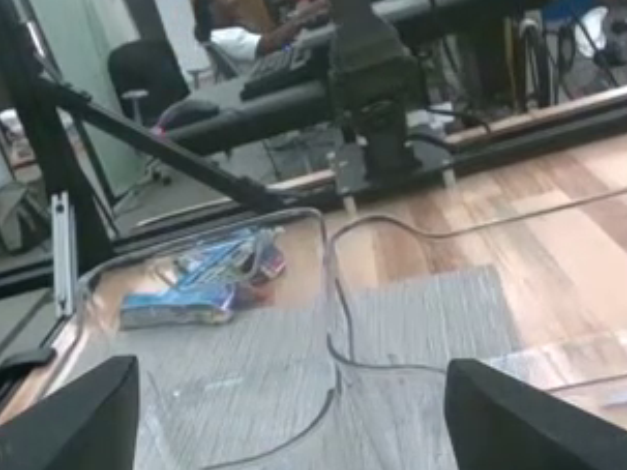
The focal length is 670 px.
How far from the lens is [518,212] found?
62.9cm

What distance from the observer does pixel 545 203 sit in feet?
2.074

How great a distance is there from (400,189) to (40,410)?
27.30 inches

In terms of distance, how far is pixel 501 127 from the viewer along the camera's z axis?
0.839 meters

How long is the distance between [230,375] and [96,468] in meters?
0.425

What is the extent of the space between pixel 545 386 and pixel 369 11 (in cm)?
44.0

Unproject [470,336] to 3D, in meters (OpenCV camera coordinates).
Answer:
(0.103, 0.068, 0.464)

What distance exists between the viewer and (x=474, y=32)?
56.26 inches

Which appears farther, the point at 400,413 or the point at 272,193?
the point at 272,193

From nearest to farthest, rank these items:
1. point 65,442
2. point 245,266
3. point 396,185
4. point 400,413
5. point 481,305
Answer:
point 65,442 → point 400,413 → point 481,305 → point 245,266 → point 396,185

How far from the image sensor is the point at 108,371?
0.094 meters

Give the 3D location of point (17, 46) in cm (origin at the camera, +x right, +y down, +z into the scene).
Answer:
(-33.0, -21.0, 72.4)

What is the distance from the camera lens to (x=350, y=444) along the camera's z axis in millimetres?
390

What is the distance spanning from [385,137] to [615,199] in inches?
9.51

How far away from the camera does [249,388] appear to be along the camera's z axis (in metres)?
0.472

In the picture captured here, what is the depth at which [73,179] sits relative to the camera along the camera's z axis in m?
0.776

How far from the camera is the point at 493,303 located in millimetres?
494

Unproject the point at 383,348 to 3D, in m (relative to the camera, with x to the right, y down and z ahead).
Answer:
(0.047, 0.079, 0.475)

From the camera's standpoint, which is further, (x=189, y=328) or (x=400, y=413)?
(x=189, y=328)

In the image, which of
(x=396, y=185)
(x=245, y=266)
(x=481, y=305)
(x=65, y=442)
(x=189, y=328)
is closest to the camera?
(x=65, y=442)

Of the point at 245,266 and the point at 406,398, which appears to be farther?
the point at 245,266

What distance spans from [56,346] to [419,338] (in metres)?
0.357

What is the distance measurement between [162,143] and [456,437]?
2.319 feet
